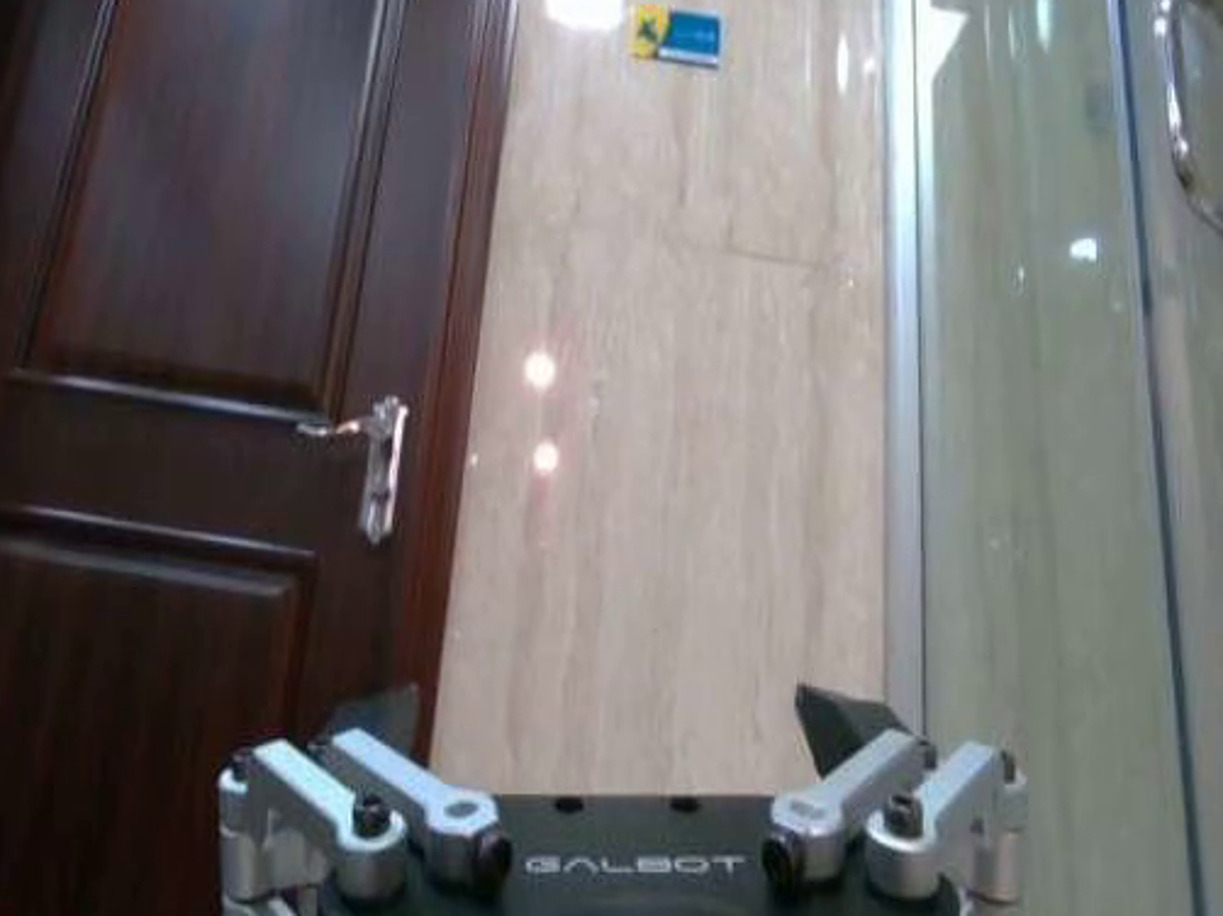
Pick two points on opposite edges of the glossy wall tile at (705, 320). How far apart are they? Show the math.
True size ≈ 51.1 cm
Endpoints: (482, 318), (879, 322)
Size in pixels = √((879 − 482)² + (322 − 318)²) = 397 px
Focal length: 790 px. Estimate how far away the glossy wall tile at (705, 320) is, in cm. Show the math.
Depth = focal length × true size / size in pixels = 790 × 51.1 / 397 = 101.7 cm
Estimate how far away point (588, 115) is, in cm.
107.4
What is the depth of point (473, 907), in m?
0.12
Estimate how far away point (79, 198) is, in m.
1.14
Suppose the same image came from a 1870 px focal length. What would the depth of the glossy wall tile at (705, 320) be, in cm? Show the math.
Depth = focal length × true size / size in pixels = 1870 × 51.1 / 397 = 240.7 cm
